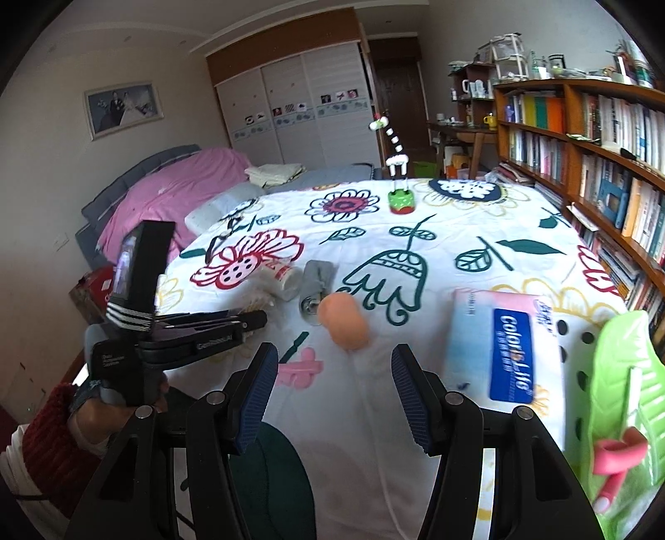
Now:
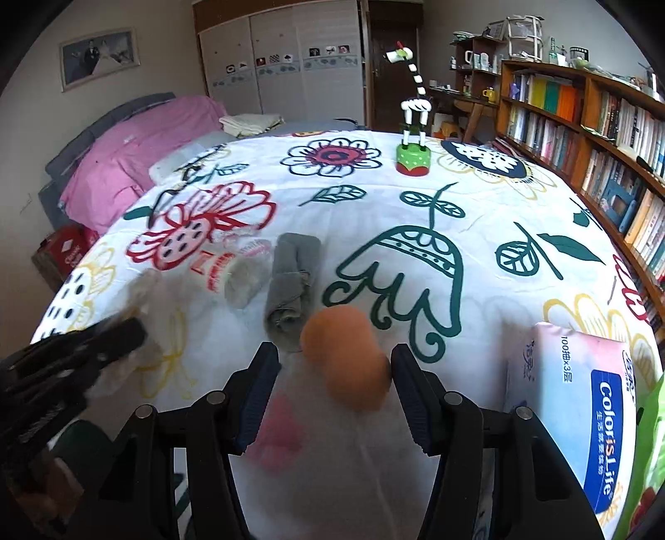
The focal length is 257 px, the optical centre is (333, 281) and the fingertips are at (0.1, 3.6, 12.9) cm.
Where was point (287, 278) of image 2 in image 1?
[312, 284]
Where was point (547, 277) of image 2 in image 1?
[498, 270]
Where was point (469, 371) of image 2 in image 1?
[425, 331]
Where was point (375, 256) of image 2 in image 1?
[368, 271]
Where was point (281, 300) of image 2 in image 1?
[307, 295]
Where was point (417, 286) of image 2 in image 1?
[393, 285]
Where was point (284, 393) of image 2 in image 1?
[308, 347]
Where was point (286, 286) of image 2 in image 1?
[311, 288]
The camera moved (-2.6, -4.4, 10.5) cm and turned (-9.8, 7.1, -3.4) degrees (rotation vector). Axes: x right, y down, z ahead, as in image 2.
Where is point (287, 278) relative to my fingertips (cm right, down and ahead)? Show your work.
In image 1: (312, 284)
Lens distortion: small
Corrected for the turn = (312, 284) rotated by (9.8, -7.1, 3.4) degrees = (280, 237)
Disparity in y = 237 - 278 = -41 px
Pixels from centre = 237 - 281 = -44 px
Depth = (focal length * move down - pixels from centre * move ahead) / disparity = (257 * (-4.4) - (-44) * 10.5) / (-41) = (-1130.8 - (-462)) / (-41) = -668.8 / (-41) = 16.3 cm
Right of the camera = (x - centre x) * depth / focal length = (287 - 333) * 16.3 / 257 = -2.9 cm
Down from the camera = (y - centre y) * depth / focal length = (278 - 281) * 16.3 / 257 = -0.2 cm
From the fingertips = (right, down, depth) - fingertips = (-2.9, -0.2, 16.3) - (0.1, 3.6, 12.9) = (-3.0, -3.8, 3.4) cm
Would the fingertips close on that exact spot? no
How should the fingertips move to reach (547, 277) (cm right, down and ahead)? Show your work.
In image 1: (498, 270)
Lens distortion: too large to triangulate
Estimated depth ~ 16.7 cm
Right of the camera ~ 18.9 cm
Down from the camera ~ -0.4 cm
From the fingertips = (right, down, depth) - fingertips = (18.9, -0.4, 16.7) - (0.1, 3.6, 12.9) = (18.8, -4.0, 3.8) cm
Would the fingertips close on that exact spot? no
